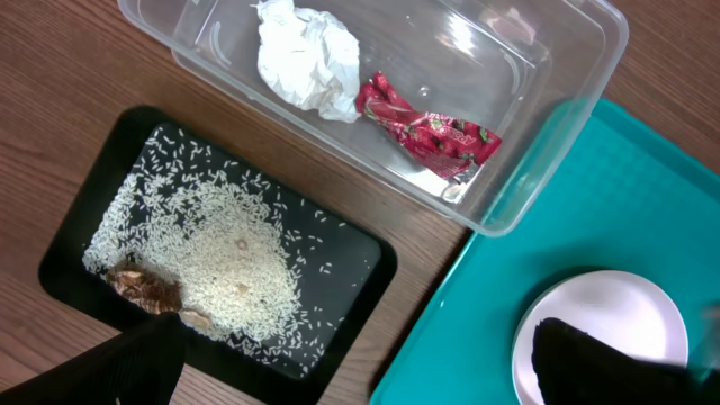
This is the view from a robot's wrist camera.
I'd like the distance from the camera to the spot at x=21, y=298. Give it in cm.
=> 34.7 centimetres
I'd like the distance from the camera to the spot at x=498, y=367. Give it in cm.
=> 38.3 centimetres
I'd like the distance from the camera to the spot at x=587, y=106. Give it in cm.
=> 25.8 centimetres
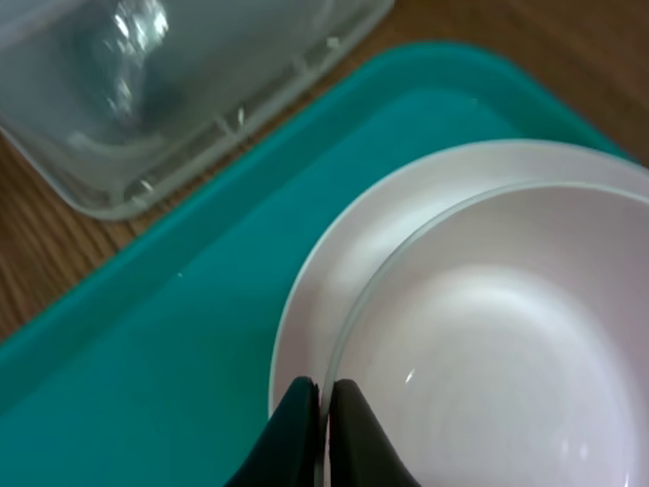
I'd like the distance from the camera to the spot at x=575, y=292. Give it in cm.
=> 12.6 centimetres
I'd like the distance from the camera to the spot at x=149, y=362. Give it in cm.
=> 17.2 centimetres
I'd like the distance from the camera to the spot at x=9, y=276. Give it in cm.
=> 18.5 centimetres
